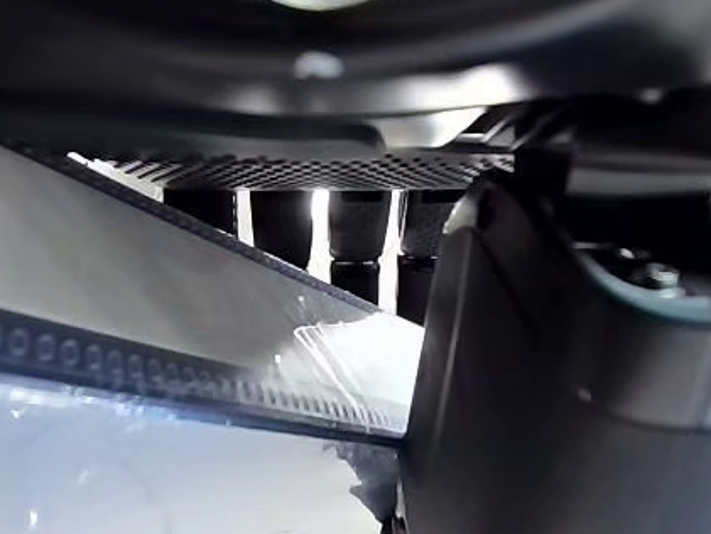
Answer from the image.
Compared with the spot at pixel (196,315), is the spot at pixel (688,404) closer to the camera?
Options: No | Yes
Yes
Please report the distance between the lens and the spot at pixel (112,281).
Options: 0.063 meters | 0.129 meters | 0.031 meters
0.063 meters
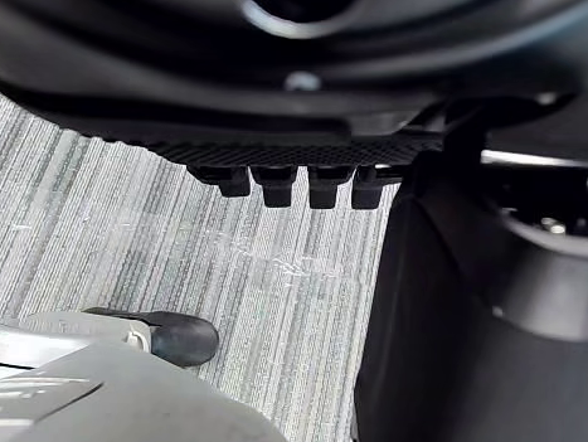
Compared with the spot at pixel (568,249), is the spot at pixel (312,396) closer to the camera?
Options: Yes | No
No
Please report the distance between the lens and the spot at pixel (564,29).
Options: 0.213 meters | 0.070 meters | 0.040 meters | 0.122 meters
0.040 meters
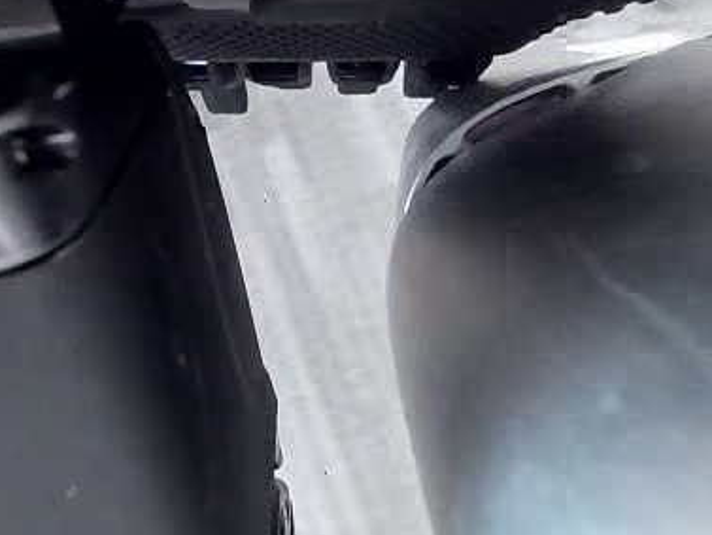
Compared with the spot at pixel (320,137), is the spot at pixel (520,182) closer to the camera?
Options: No | Yes
Yes
Please report the distance between the lens and the spot at pixel (493,488).
Options: 0.016 meters | 0.069 meters | 0.034 meters
0.069 meters
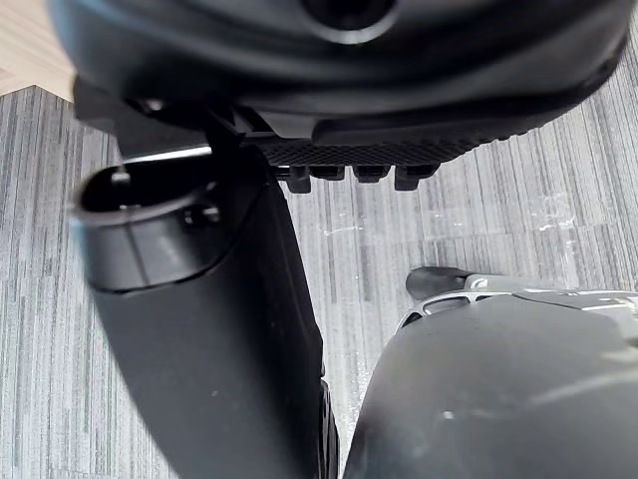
Compared with the spot at pixel (86,371), is the spot at pixel (391,268) closer to the camera?
Options: Yes | No
Yes
Please report the distance between the lens and the spot at pixel (581,339).
Options: 0.137 meters | 0.085 meters | 0.222 meters | 0.360 meters
0.137 meters
